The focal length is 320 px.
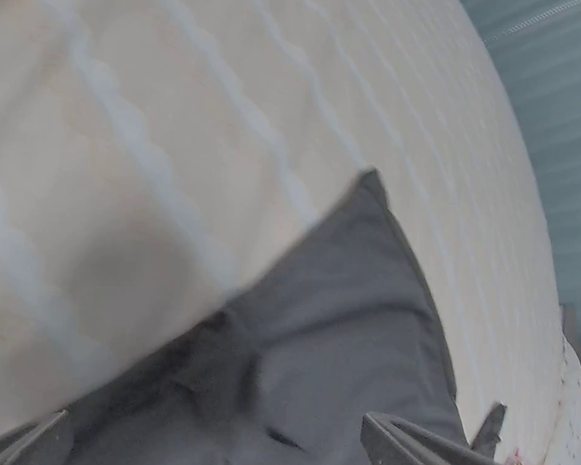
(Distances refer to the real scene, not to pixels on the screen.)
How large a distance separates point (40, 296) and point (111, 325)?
1.34 inches

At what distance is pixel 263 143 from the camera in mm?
199

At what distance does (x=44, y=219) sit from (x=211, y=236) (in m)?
0.08

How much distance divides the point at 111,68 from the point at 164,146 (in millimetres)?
53

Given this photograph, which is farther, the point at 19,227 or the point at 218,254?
the point at 218,254

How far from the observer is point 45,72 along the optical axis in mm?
118

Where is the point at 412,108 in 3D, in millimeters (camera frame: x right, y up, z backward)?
(143, 141, -361)

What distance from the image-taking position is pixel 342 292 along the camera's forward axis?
0.690ft

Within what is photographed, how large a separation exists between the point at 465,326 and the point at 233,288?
1.088ft

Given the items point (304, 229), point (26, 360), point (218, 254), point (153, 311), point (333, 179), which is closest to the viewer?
point (26, 360)

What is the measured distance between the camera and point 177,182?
0.16 meters

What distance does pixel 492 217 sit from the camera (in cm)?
50.7

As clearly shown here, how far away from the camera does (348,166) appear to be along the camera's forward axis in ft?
0.83

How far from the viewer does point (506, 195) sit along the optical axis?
61.0 cm

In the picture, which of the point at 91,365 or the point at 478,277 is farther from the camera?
the point at 478,277

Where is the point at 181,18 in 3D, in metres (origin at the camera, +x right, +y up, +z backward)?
(-0.063, 0.141, -0.180)

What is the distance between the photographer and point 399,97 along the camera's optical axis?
345mm

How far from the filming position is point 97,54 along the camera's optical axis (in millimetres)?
138

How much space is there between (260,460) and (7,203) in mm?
182

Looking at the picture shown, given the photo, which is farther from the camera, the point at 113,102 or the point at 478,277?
the point at 478,277

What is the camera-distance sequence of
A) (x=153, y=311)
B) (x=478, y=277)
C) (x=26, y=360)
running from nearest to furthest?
1. (x=26, y=360)
2. (x=153, y=311)
3. (x=478, y=277)

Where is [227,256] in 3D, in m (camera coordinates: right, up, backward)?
(-0.033, -0.012, -0.167)

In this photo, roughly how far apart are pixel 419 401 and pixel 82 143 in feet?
1.08
